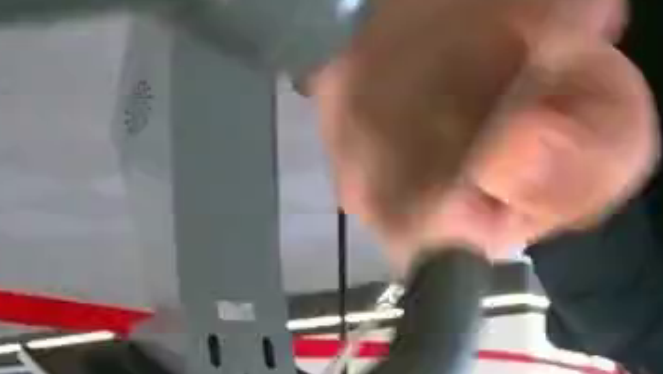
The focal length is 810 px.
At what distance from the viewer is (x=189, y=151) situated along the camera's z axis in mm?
1262

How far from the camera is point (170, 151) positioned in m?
1.244

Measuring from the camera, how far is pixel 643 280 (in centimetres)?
69.0

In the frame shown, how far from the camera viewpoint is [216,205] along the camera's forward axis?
4.160 ft

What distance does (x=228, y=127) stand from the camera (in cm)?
132.8

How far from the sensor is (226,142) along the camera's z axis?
131.6 centimetres

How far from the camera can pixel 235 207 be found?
1.293 metres

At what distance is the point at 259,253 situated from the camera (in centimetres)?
129.1
